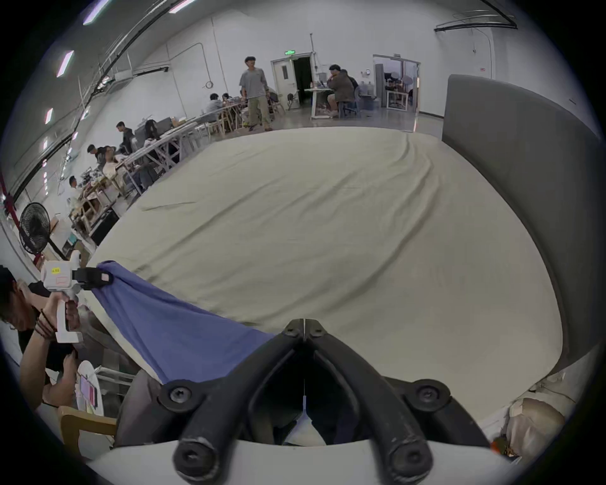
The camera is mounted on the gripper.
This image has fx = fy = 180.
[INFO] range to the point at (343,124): 317.3 centimeters.
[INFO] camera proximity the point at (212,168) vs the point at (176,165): The point at (212,168).
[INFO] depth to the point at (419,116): 424.6 centimeters.
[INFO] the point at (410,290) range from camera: 28.5 centimeters.
